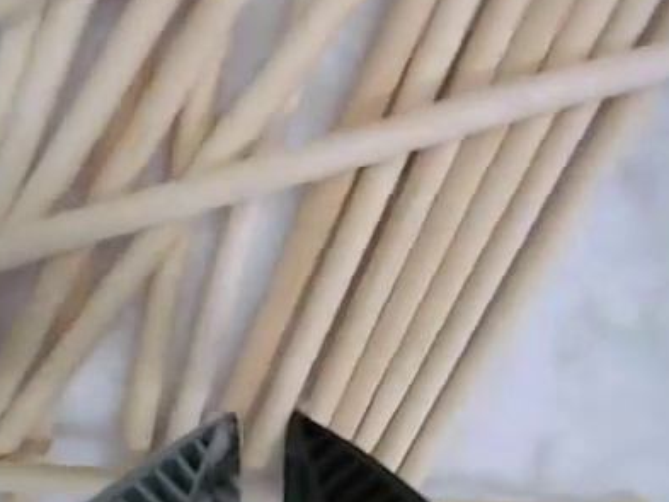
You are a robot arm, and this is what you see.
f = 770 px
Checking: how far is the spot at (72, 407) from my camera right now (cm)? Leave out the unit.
14.3

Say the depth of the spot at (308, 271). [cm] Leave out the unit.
13.1

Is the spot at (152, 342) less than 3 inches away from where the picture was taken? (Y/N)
N

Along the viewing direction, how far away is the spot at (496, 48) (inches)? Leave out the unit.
4.6

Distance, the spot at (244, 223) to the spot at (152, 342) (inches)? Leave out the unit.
1.2

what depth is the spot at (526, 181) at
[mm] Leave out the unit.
127

